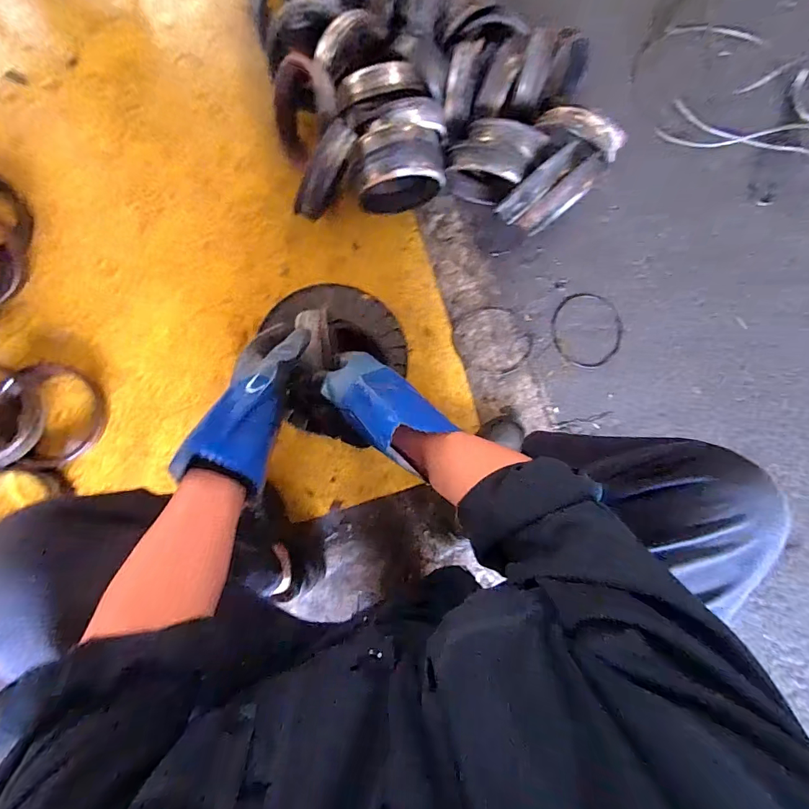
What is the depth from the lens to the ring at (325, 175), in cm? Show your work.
Edges: (342, 119), (308, 219)
Actual size across the line of sight: about 19.0 cm
Size in the image = sqrt((342 - 308)^2 + (219 - 119)^2) = 106 px
Focal length: about 410 px
Distance = focal length * actual size / size in the image = 410 * 19.0 / 106 = 73.5 cm
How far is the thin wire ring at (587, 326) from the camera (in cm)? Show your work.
Edges: (587, 292), (587, 369)
Actual size across the line of sight: about 16.1 cm
Size in the image = 369 - 292 = 77 px
Distance = focal length * actual size / size in the image = 410 * 16.1 / 77 = 85.7 cm
